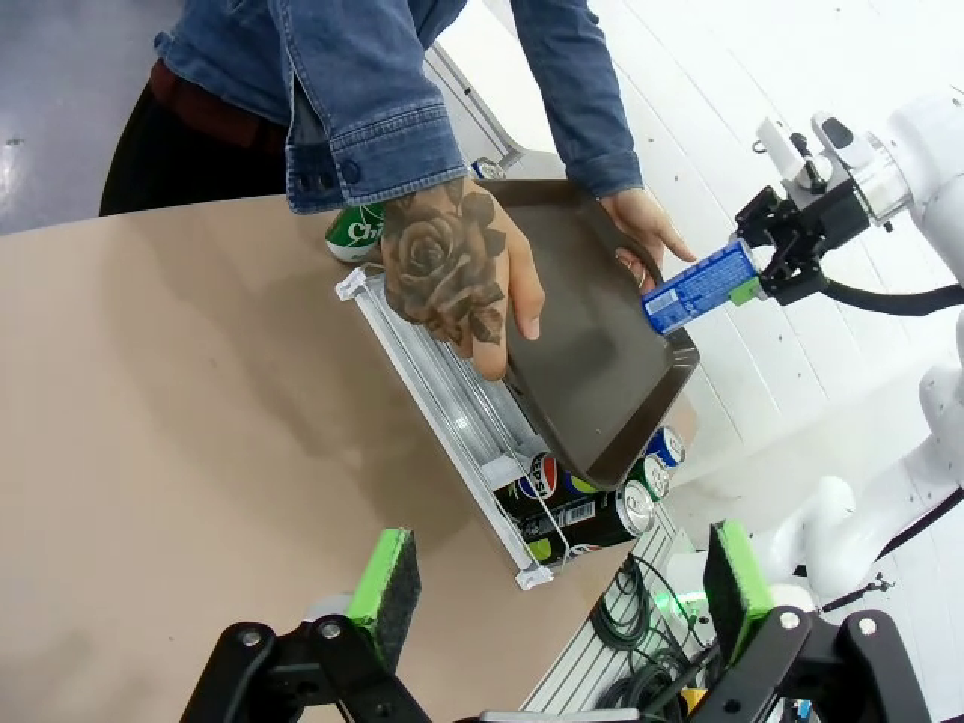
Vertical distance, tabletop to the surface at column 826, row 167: 18 in
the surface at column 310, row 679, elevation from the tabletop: 12 in
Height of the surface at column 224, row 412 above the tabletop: 0 in
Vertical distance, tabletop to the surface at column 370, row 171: 8 in
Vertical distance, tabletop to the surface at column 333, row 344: 0 in
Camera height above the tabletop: 16 in
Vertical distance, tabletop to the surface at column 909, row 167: 21 in
